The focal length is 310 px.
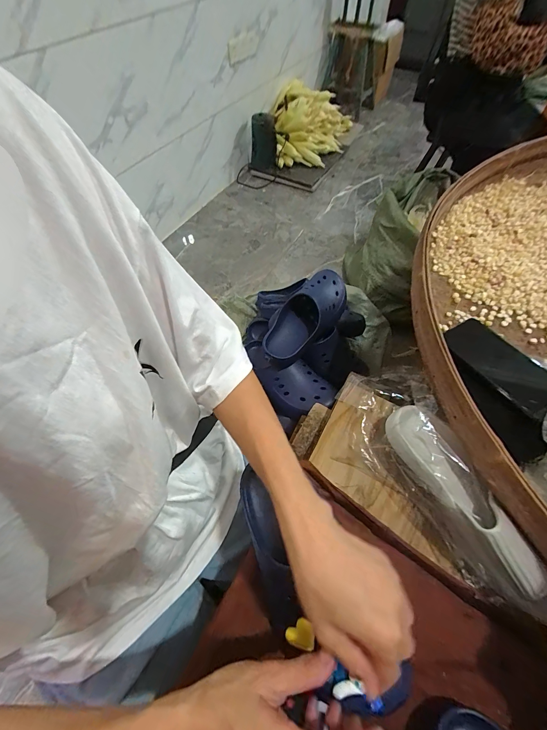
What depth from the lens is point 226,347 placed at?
1.132ft

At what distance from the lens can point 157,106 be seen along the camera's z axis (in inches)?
57.17

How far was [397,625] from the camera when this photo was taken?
0.707 feet

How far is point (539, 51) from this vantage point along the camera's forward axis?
3.013ft

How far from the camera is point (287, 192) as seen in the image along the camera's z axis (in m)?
2.318

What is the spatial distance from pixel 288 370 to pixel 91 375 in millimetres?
566

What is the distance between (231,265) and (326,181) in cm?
116.0

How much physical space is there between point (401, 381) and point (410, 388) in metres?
0.018

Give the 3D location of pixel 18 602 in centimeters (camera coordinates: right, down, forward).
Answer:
(-18.7, 17.5, 22.4)

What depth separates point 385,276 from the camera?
1.286m

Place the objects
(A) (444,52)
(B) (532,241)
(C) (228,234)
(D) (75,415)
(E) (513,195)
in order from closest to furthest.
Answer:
(D) (75,415) < (B) (532,241) < (E) (513,195) < (A) (444,52) < (C) (228,234)

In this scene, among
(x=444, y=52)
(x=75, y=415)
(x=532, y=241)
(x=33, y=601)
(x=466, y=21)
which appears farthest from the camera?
(x=444, y=52)

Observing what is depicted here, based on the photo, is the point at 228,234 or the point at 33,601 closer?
the point at 33,601

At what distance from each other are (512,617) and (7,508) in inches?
20.15

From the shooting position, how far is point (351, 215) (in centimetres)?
201.2

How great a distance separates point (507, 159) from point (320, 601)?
0.931 metres

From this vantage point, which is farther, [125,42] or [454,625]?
[125,42]

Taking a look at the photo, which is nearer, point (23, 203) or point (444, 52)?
point (23, 203)

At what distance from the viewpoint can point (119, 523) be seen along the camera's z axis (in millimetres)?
296

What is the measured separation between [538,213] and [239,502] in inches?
33.91

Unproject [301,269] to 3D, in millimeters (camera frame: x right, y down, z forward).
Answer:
(156, -520, 1669)

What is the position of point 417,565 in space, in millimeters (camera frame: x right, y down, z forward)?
(175, 245, 373)

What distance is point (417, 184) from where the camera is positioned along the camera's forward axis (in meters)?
1.333
